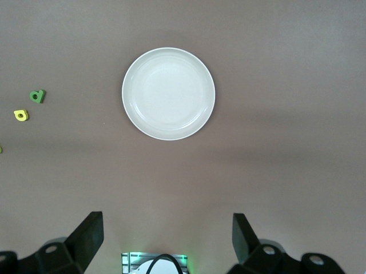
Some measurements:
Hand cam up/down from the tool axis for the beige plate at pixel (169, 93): Up
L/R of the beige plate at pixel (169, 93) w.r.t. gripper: Left
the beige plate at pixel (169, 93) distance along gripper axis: 33.8 cm
